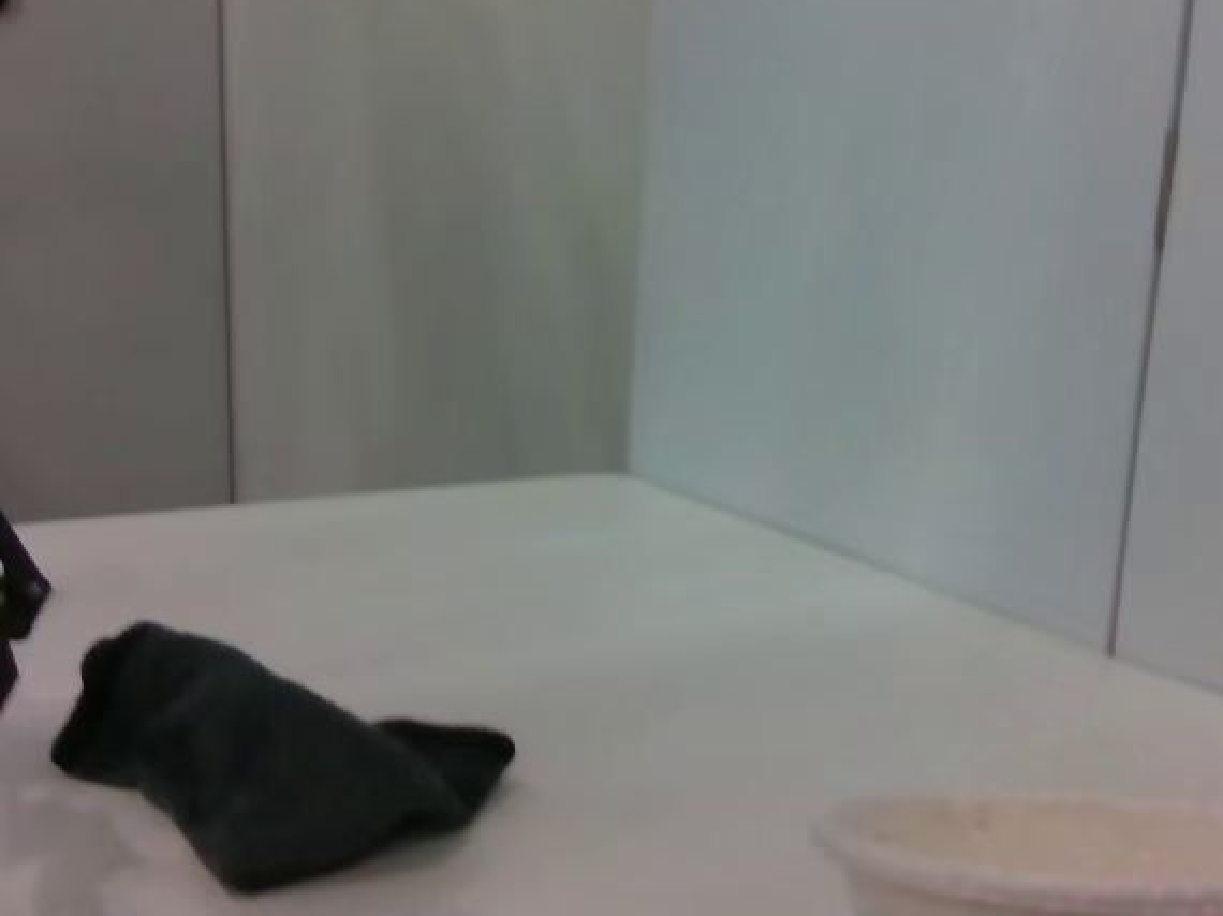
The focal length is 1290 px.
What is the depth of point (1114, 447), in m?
0.528
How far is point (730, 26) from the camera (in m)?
0.725
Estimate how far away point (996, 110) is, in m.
0.569
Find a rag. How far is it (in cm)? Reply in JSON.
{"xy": [258, 762], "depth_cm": 34.3}
